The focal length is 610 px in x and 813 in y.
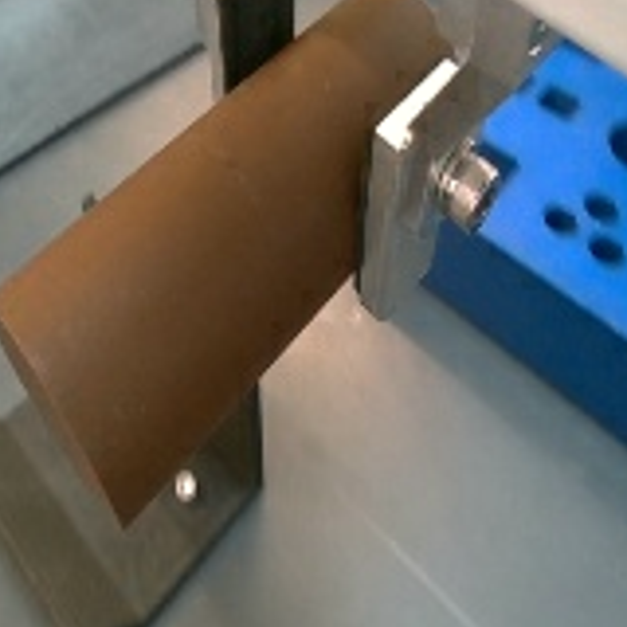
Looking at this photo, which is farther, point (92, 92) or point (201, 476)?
point (92, 92)

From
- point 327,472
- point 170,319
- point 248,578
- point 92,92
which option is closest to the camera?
point 170,319

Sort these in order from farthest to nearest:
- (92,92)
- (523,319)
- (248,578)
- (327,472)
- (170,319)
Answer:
(92,92) > (523,319) > (327,472) > (248,578) > (170,319)

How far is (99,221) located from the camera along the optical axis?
0.349ft

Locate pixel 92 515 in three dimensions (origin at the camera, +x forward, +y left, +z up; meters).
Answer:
(0.288, 0.106, -0.073)

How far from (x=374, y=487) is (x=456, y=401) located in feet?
0.207

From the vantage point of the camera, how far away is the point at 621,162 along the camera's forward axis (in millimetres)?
405

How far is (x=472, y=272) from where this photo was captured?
13.78 inches

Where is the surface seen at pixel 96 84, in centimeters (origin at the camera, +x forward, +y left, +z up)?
(46.5, 16.7, 13.3)

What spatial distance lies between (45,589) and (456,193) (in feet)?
0.683

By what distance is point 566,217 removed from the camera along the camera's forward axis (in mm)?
347

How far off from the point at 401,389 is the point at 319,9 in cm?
32.7

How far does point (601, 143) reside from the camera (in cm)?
37.9

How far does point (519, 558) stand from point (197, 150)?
0.787 feet

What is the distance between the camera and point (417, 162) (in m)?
0.108

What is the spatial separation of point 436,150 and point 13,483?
0.811 feet

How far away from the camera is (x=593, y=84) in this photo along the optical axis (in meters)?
0.413

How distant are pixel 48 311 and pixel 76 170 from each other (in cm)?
36.7

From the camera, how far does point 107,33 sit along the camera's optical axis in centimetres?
47.3

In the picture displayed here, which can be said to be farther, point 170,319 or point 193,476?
point 193,476

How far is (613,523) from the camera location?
0.303 metres

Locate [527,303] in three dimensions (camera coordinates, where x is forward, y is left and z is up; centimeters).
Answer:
(33.2, -11.4, 0.4)

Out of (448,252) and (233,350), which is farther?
(448,252)
